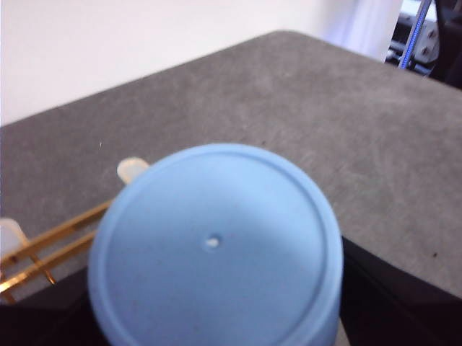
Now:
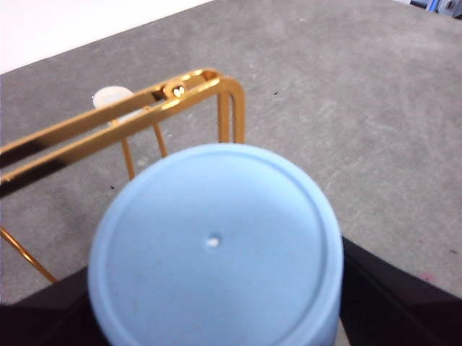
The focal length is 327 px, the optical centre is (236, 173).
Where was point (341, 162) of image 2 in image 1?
hidden
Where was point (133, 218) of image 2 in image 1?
moved
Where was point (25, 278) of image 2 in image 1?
hidden
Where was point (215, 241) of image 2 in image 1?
moved
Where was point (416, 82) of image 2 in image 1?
[385, 135]
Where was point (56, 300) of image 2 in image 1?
on the gripper
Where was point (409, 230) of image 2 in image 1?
hidden
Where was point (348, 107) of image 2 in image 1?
[326, 156]
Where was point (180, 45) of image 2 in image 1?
[179, 96]
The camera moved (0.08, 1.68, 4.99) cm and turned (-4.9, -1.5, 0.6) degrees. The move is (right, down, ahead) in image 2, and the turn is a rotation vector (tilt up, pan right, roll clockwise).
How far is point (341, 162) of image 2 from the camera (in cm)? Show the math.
Match in image 1: hidden, so can't triangulate
Depth by eye: about 33.2 cm
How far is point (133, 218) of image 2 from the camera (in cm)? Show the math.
Match in image 1: it moved, so can't triangulate
Depth by eye: about 8.3 cm
